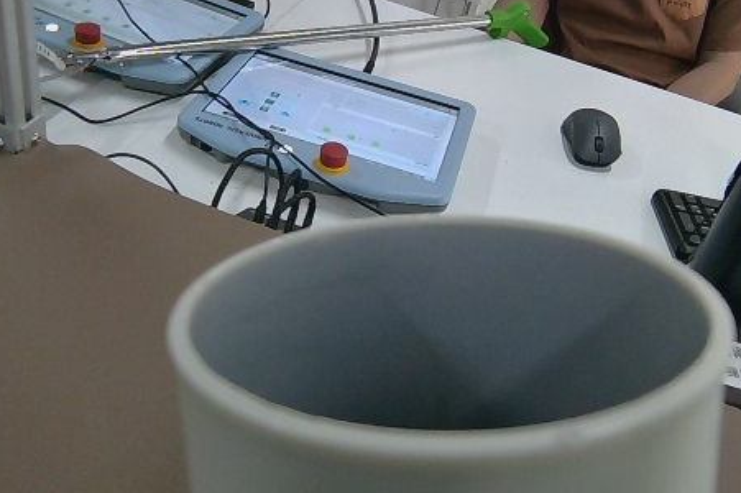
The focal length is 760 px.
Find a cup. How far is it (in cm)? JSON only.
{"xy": [418, 395], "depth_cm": 15.8}
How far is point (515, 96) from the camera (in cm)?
103.5
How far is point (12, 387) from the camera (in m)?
0.429
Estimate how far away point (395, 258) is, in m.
0.153
